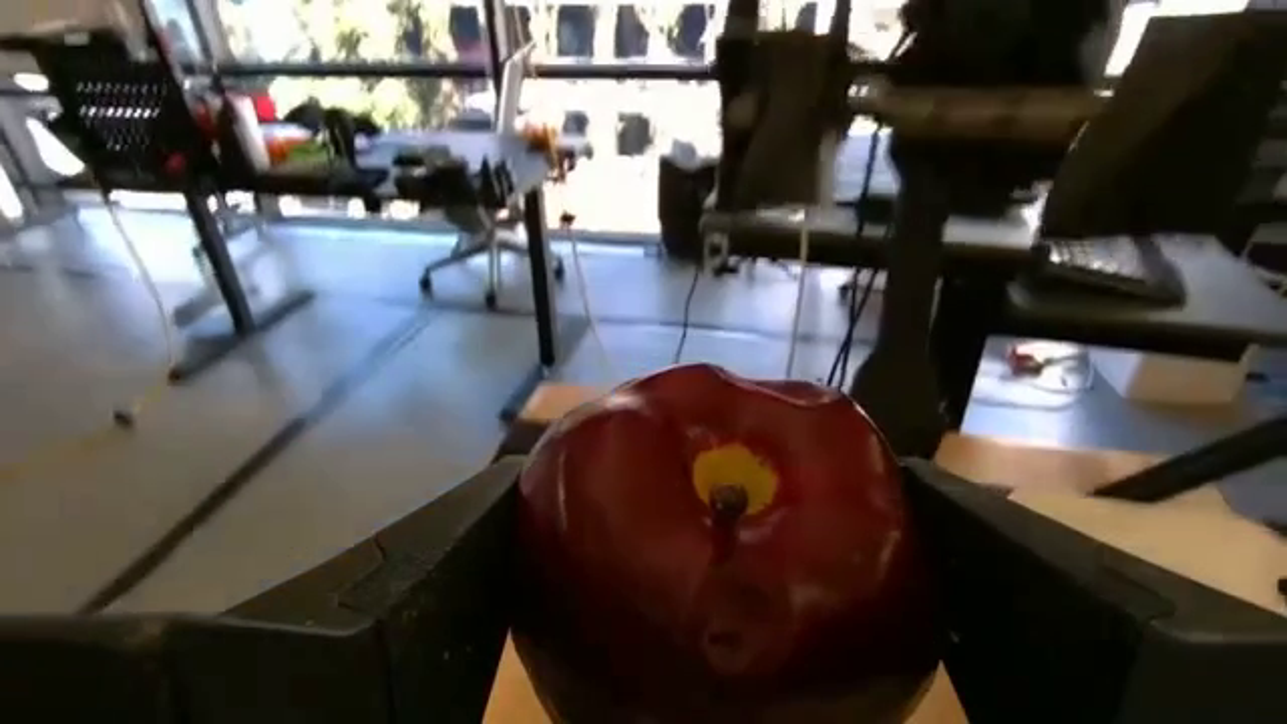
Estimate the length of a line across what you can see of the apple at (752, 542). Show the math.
Real span ≈ 5.3 cm
Edge pixels: (519, 544), (915, 542)
Span in pixels = sqrt((915 - 519)^2 + (544 - 542)^2) = 396 px
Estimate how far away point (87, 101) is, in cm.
182.3
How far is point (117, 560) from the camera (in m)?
1.73
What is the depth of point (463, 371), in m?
2.53
